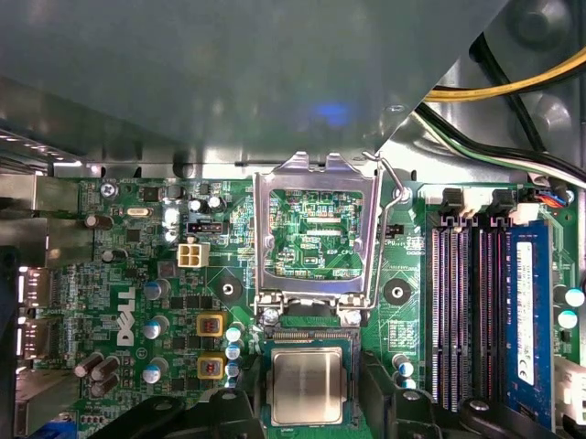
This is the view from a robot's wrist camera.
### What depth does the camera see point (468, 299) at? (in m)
Roughly 0.157 m.

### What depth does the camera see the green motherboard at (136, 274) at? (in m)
Roughly 0.164 m.

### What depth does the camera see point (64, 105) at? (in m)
Roughly 0.098 m.

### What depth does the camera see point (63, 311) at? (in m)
Roughly 0.164 m.

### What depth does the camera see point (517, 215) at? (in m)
Roughly 0.143 m.

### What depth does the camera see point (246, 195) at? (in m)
Roughly 0.165 m.

